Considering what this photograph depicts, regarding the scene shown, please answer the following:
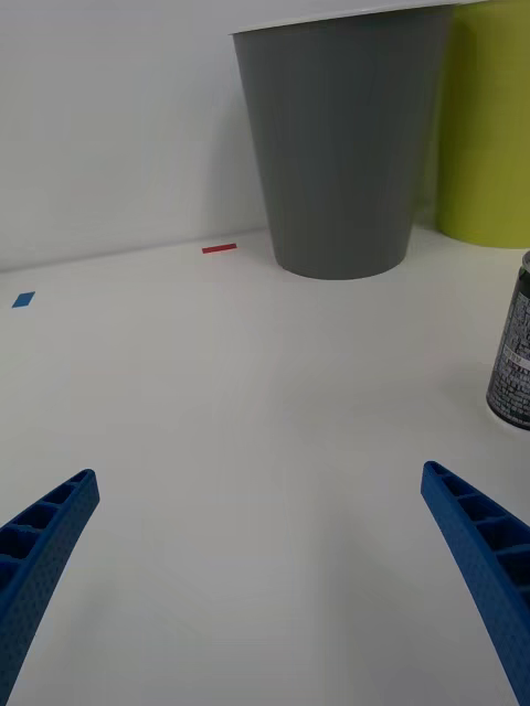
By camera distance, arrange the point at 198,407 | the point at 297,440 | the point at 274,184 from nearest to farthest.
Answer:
1. the point at 297,440
2. the point at 198,407
3. the point at 274,184

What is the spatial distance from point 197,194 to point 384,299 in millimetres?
294

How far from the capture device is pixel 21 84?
46.6cm

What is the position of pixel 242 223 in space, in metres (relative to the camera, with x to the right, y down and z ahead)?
(-0.029, -0.182, 0.599)

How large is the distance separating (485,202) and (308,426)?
354mm

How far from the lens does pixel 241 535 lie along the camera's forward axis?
23.3 centimetres

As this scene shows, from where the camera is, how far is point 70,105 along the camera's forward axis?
483mm

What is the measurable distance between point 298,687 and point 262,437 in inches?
5.56

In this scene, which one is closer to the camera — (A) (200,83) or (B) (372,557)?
(B) (372,557)

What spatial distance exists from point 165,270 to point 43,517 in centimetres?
42.9

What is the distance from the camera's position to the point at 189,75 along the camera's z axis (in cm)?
48.6

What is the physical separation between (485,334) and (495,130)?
0.740 ft

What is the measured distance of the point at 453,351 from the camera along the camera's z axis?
0.35 metres

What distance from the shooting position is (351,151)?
0.38m

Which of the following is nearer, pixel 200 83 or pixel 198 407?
pixel 198 407

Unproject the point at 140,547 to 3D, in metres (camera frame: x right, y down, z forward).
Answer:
(-0.066, 0.104, 0.232)

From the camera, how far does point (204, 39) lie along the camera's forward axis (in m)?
0.47

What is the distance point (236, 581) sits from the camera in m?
0.21

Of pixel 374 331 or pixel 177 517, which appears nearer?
pixel 177 517

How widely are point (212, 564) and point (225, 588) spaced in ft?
0.05

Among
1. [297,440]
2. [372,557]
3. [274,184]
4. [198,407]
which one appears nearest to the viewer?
[372,557]

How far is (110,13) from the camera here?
0.44 m

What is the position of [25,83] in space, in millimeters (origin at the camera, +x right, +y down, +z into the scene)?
(-257, -295, 466)
